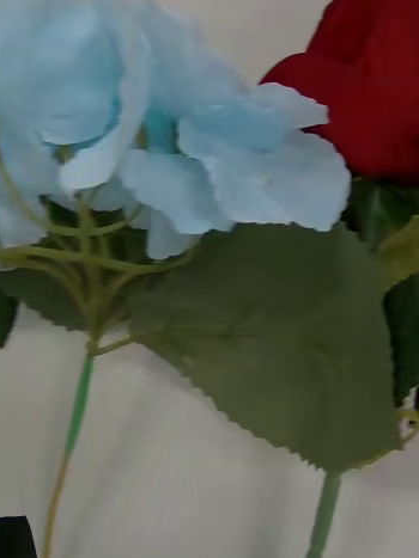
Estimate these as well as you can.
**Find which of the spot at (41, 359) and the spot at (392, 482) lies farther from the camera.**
Between the spot at (41, 359) and the spot at (392, 482), the object deeper in the scene is the spot at (41, 359).

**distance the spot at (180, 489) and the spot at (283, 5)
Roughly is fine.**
As the crow flies, the spot at (180, 489) to the spot at (283, 5) is 20 centimeters.

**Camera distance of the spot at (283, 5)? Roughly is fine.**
Along the camera's viewing axis, the spot at (283, 5) is 19 centimeters out.

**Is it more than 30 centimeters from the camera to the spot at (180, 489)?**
no

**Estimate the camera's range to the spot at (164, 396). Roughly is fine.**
From the lens, the spot at (164, 396) is about 19 centimeters away.

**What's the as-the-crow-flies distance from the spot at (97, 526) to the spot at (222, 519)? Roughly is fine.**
In the real scene, the spot at (97, 526) and the spot at (222, 519) are separated by 6 centimeters, point to point.

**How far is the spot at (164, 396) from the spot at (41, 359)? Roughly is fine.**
Taking depth into account, the spot at (164, 396) and the spot at (41, 359) are 6 centimeters apart.

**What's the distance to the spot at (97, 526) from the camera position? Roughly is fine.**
Along the camera's viewing axis, the spot at (97, 526) is 20 centimeters out.

